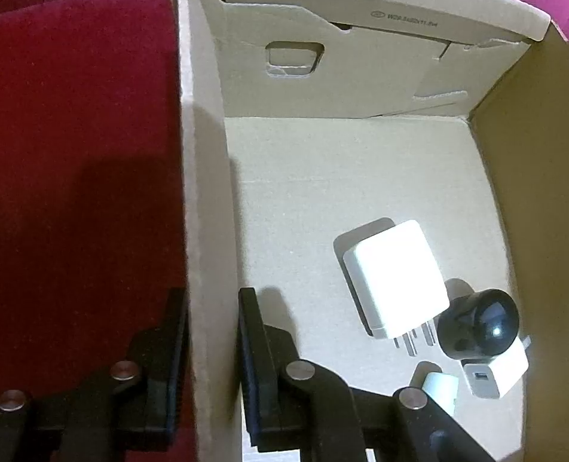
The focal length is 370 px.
> What's the camera's distance to the small white adapter near (496, 375), in cm? Round it. Don't use digits.
seventeen centimetres
> Need the closer of the spot at pixel (468, 208) and the spot at pixel (410, 376) to the camera.
the spot at pixel (410, 376)
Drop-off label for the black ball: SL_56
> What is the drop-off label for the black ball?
The drop-off label for the black ball is SL_56.
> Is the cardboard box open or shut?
The cardboard box is open at the top.
> please estimate depth for the white charger near (394, 277)
Measure in cm. Round it. Don't use digits.
seventeen centimetres
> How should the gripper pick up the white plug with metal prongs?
By its body, avoiding the prongs.
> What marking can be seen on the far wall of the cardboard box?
There is a line of small dark printed text near its top edge.
